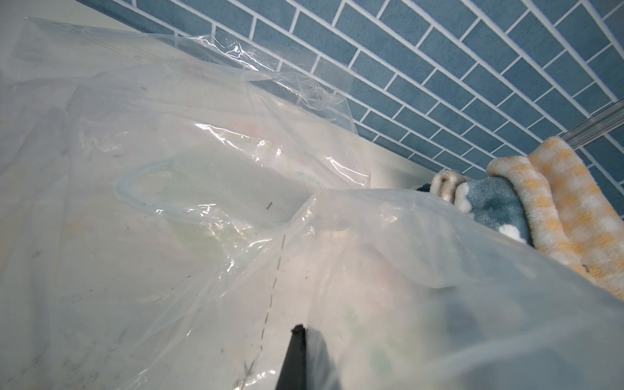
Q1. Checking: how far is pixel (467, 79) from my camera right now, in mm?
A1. Roughly 422 millimeters.

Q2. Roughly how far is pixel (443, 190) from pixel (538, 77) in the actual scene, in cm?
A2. Somewhere around 32.9 centimeters.

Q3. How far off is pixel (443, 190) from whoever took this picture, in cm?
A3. Roughly 32.9 centimeters from the viewpoint.

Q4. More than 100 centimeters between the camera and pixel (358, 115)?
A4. No

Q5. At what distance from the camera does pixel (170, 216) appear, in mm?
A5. The depth is 234 millimeters.

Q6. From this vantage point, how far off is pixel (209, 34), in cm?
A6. Roughly 37.1 centimeters.

